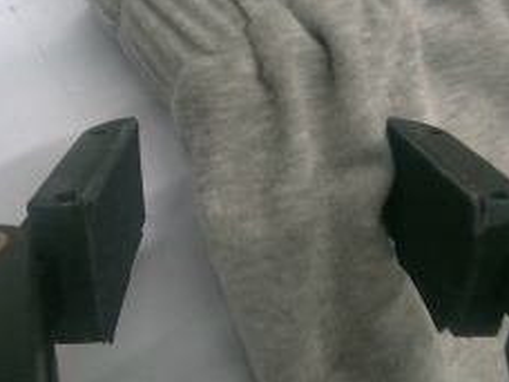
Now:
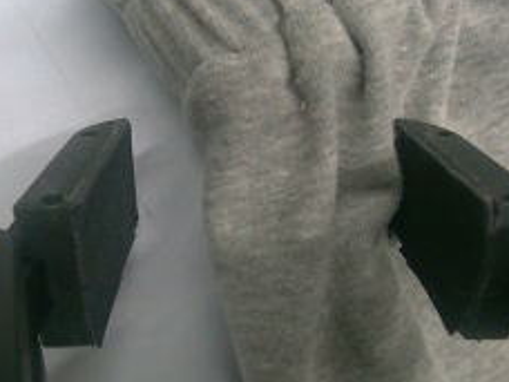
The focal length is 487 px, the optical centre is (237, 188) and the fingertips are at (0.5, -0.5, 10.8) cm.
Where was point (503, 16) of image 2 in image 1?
[451, 19]
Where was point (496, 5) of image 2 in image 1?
[444, 9]
